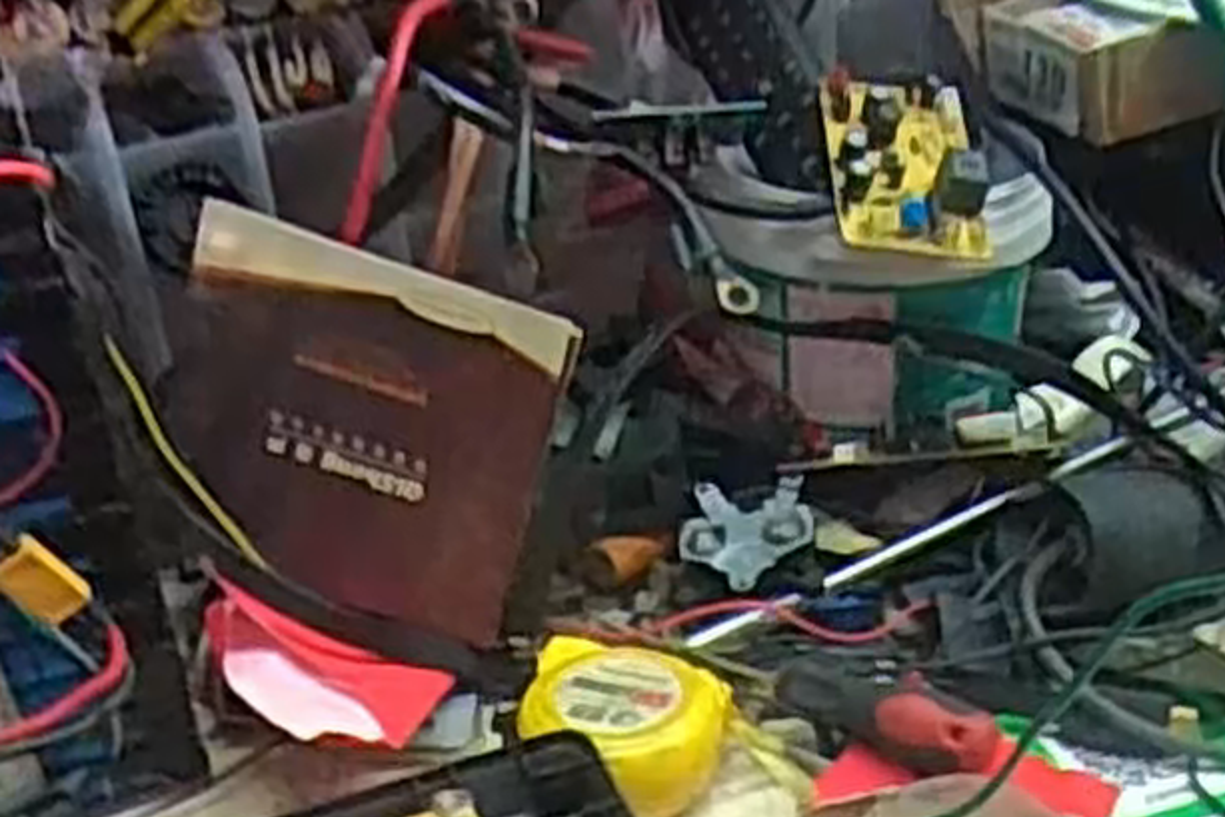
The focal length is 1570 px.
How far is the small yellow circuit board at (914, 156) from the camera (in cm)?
59.2
